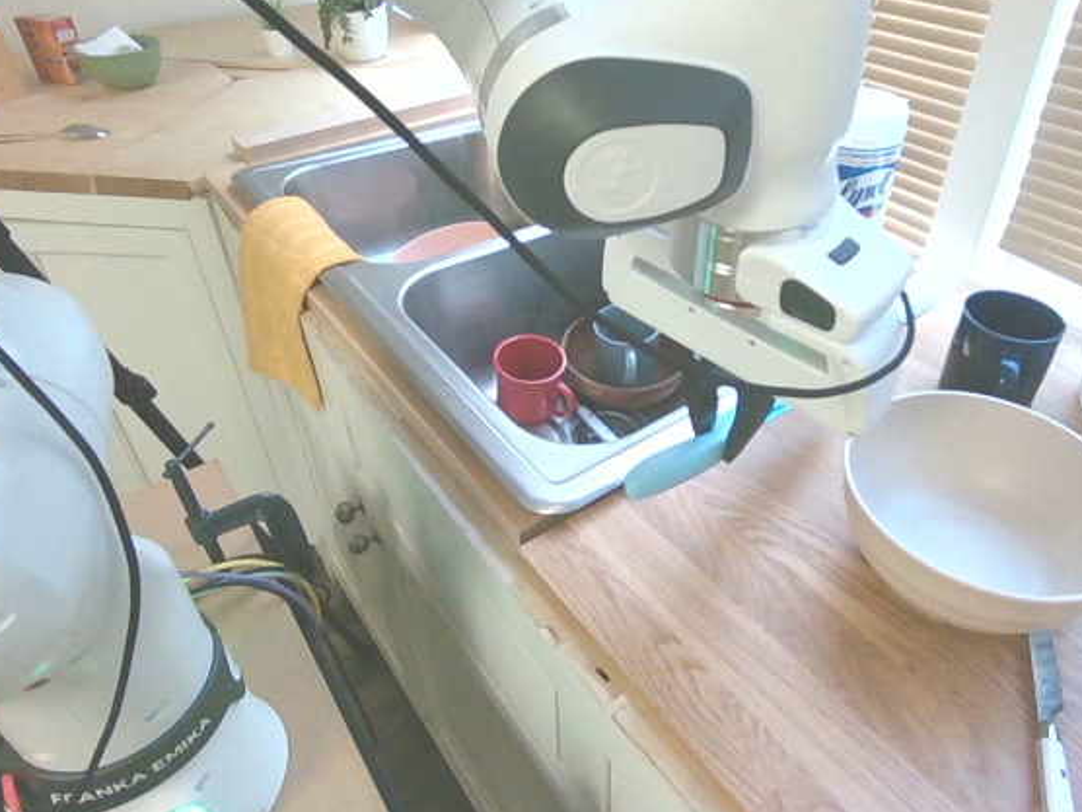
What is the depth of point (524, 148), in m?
0.315
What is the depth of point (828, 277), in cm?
37.9
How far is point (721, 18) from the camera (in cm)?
30.8
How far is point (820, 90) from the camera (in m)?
0.331
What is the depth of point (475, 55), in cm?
37.2
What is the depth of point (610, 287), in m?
0.521
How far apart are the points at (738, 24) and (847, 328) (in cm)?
15.1
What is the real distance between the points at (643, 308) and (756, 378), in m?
0.090
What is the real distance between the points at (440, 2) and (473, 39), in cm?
2.4
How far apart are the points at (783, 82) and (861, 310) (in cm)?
11.6
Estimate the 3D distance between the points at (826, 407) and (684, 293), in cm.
10.8
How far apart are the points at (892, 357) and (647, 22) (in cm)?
21.5
